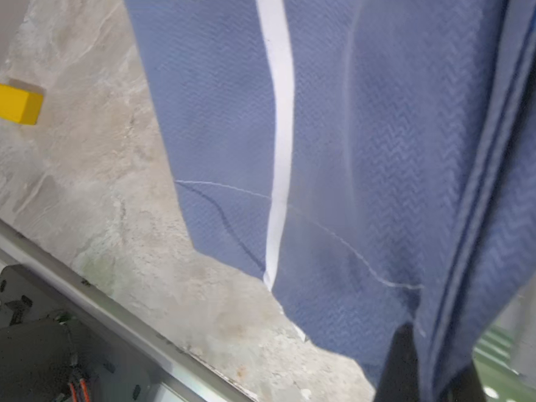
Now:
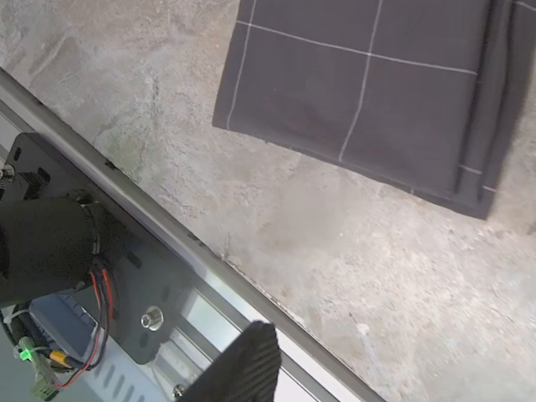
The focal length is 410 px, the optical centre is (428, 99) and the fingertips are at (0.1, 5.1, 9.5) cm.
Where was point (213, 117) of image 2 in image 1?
[172, 228]
